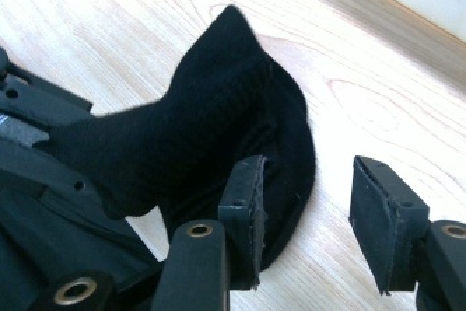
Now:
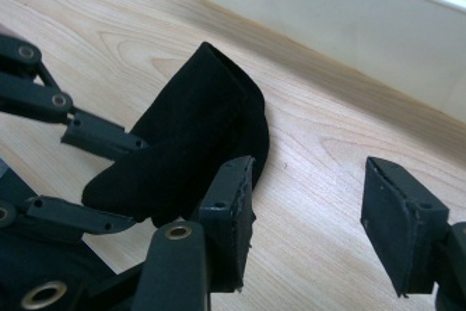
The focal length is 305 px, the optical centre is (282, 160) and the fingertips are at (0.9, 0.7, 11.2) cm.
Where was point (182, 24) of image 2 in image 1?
out of view
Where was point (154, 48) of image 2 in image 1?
[259, 20]
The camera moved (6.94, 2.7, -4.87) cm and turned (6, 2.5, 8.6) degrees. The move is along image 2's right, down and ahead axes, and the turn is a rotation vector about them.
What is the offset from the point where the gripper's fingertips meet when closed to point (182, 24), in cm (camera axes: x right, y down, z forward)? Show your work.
In image 1: out of view, so can't triangulate
Depth: about 25.0 cm
Right of the camera = (x - centre x) * depth / focal length = (182 - 282) * 25.0 / 305 = -8.2 cm
Down from the camera = (y - centre y) * depth / focal length = (24 - 160) * 25.0 / 305 = -11.1 cm
Offset = (right, down, depth) - fingertips = (-8.2, -11.1, 25.0) - (0.9, 0.7, 11.2) = (-9.1, -11.8, 13.8) cm
Between the fingers? no
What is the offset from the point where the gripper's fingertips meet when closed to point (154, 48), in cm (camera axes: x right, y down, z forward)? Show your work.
In image 1: (259, 20)
Lens distortion: small
With the camera's turn undone = (259, 20) rotated by (-6, -2.5, -8.6) degrees = (229, 62)
Disparity in x = 229 - 154 = 75 px
Pixels from centre = 229 - 282 = -53 px
Depth = (focal length * move right - pixels from centre * move ahead) / disparity = (305 * 6.94 - (-53) * (-4.87)) / 75 = (2116.7 - 258.11) / 75 = 1858.59 / 75 = 24.8 cm
Right of the camera = (x - centre x) * depth / focal length = (154 - 282) * 24.8 / 305 = -10.4 cm
Down from the camera = (y - centre y) * depth / focal length = (48 - 160) * 24.8 / 305 = -9.1 cm
Offset = (right, down, depth) - fingertips = (-10.4, -9.1, 24.8) - (0.9, 0.7, 11.2) = (-11.3, -9.8, 13.6) cm
Between the fingers? no
